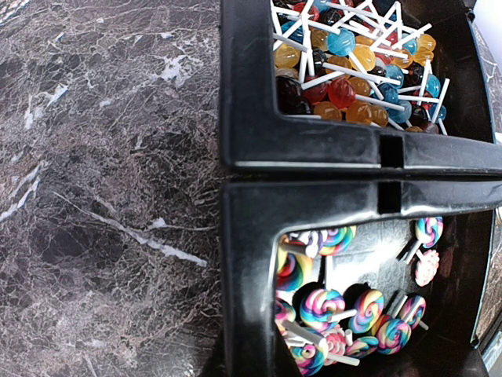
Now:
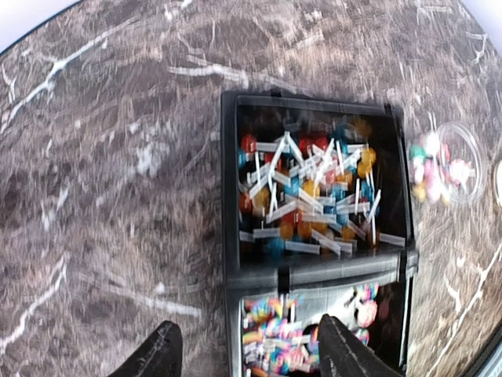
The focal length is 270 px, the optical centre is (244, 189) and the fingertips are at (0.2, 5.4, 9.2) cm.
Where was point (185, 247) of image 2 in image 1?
[201, 178]
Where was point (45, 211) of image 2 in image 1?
[32, 106]
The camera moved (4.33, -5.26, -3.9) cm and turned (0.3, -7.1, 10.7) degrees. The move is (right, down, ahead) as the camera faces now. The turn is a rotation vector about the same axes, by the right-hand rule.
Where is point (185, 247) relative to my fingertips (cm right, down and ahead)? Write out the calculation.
In image 1: (201, 178)
Lens distortion: small
Corrected for the turn = (201, 178) rotated by (-0.3, 7.1, -10.7) degrees = (233, 185)
Shift in y = 185 − 247 = -62 px
Pixels from centre = 185 − 189 = -4 px
Depth = (focal length × move down − pixels from centre × move ahead) ÷ shift = (270 × (-5.26) − (-4) × (-3.9)) ÷ (-62) = (-1420.2 − 15.6) ÷ (-62) = -1435.8 ÷ (-62) = 23.2 cm
Right of the camera ≈ -5.2 cm
Down from the camera ≈ 5.2 cm
Offset = (right, down, depth) − fingertips = (-5.2, 5.2, 23.2) − (0.2, 5.4, 9.2) = (-5.4, -0.2, 14.0) cm
Between the fingers? no
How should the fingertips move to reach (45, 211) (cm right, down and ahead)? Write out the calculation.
In image 1: (32, 106)
Lens distortion: too large to triangulate
Depth by eye ≈ 20.8 cm
Right of the camera ≈ -18.9 cm
Down from the camera ≈ 2.1 cm
Offset = (right, down, depth) − fingertips = (-18.9, 2.1, 20.8) − (0.2, 5.4, 9.2) = (-19.1, -3.3, 11.6) cm
Between the fingers? no
